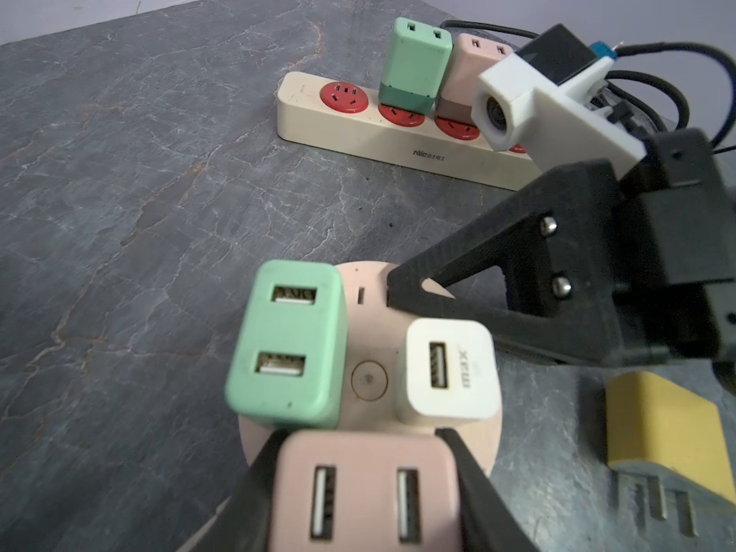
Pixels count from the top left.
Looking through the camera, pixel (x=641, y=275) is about 4 in away.
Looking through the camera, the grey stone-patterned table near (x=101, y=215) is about 7 in away.
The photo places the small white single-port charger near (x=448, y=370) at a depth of 3 in.
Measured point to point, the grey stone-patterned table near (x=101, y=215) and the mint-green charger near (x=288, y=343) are 7 in apart.
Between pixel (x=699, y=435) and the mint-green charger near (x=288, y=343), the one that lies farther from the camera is pixel (x=699, y=435).
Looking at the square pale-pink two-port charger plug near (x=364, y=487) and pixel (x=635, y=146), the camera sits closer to the square pale-pink two-port charger plug near (x=364, y=487).
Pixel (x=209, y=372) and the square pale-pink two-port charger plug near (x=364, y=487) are 4 in apart.
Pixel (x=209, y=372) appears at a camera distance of 6 in.
